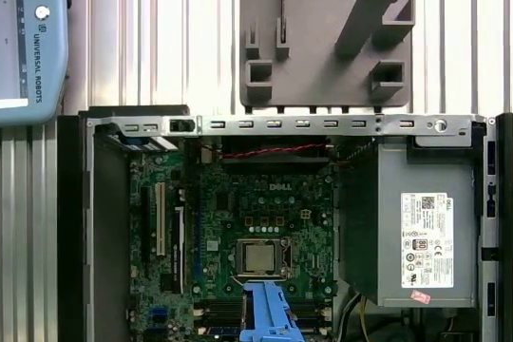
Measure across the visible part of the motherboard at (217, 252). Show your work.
True size ≈ 24.0 cm
Endpoints: (131, 252), (332, 252)
Size in pixels = 332 − 131 = 201 px
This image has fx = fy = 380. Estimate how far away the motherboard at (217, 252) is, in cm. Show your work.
Distance from the camera = focal length × true size / size in pixels = 380 × 24.0 / 201 = 45.4 cm
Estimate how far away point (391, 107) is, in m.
0.459
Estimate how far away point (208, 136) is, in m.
0.299
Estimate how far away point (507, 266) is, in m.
0.287
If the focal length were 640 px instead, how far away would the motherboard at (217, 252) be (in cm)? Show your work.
Distance from the camera = focal length × true size / size in pixels = 640 × 24.0 / 201 = 76.4 cm
